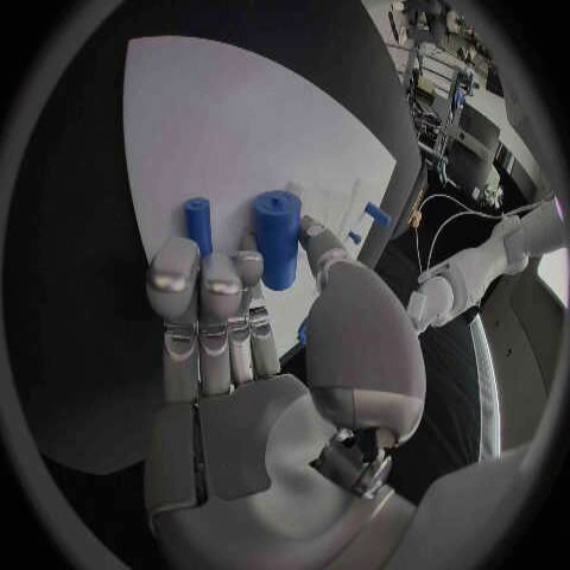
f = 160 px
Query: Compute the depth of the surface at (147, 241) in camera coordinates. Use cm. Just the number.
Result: 7.5
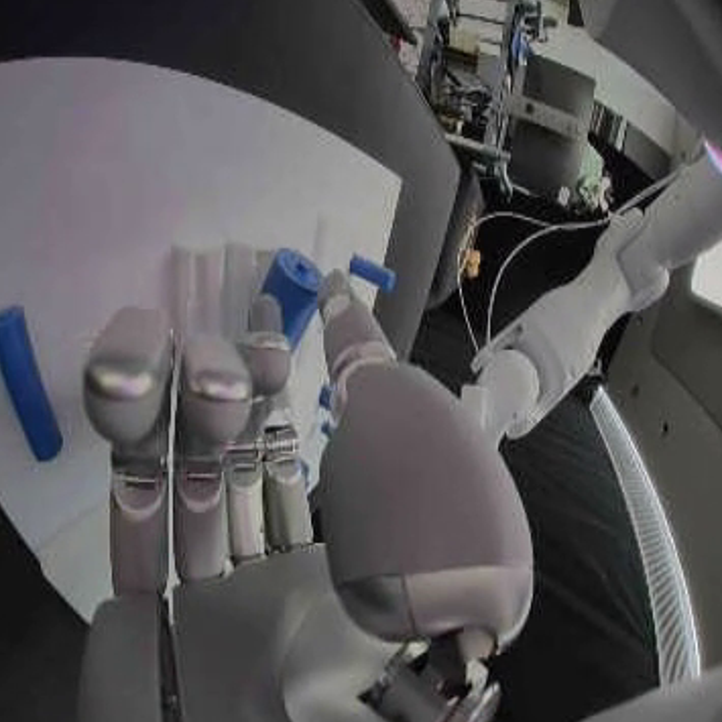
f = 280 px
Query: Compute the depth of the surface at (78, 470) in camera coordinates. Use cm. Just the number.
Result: 8.2
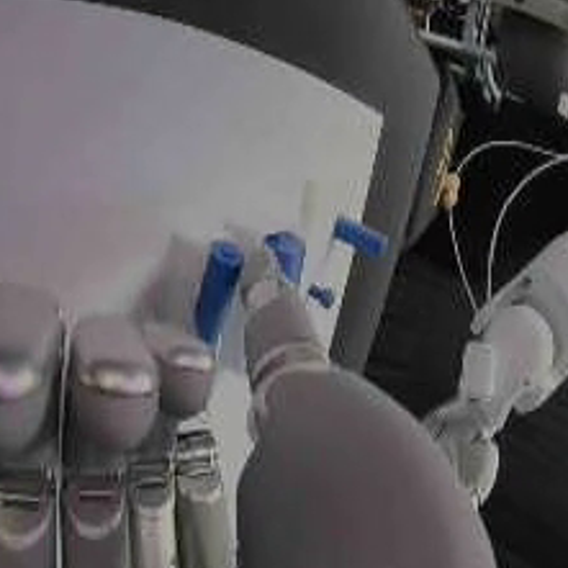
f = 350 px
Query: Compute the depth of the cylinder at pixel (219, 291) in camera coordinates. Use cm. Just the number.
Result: 13.7
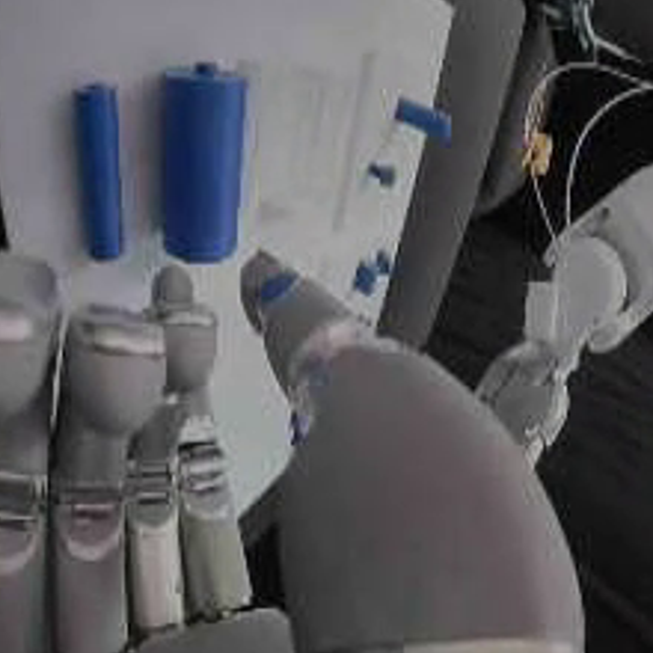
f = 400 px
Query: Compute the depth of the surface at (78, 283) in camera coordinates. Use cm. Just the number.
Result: 13.8
